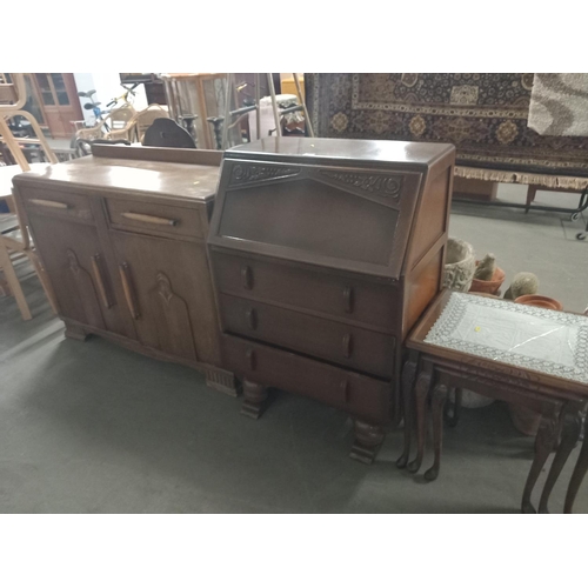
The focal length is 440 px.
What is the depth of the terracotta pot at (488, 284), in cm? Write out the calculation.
Opposite edges: (472, 280), (504, 280)
Actual size ~ 13.5 cm
Apparent size = 504 - 472 = 32 px
Depth = focal length * actual size / apparent size = 440 * 13.5 / 32 = 185.6 cm
